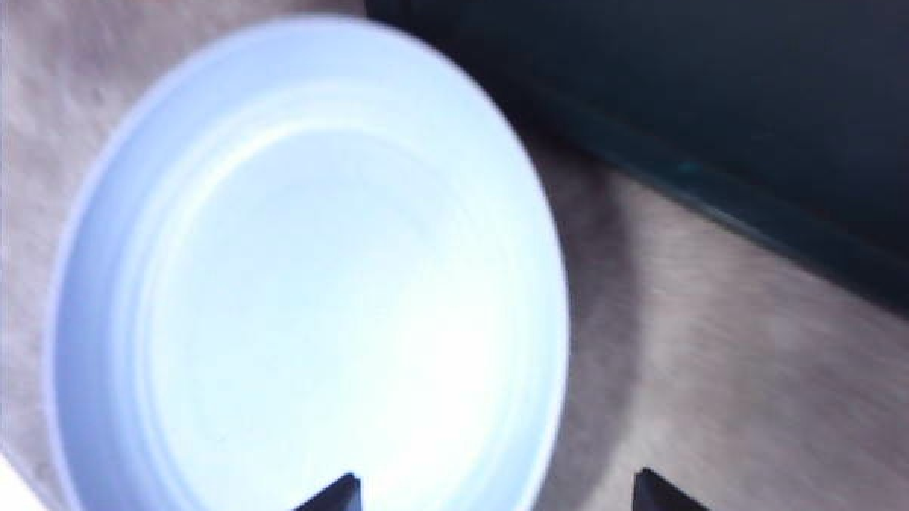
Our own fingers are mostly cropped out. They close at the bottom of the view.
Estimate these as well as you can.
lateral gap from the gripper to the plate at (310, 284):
left 7cm
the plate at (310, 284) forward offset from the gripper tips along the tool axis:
12cm
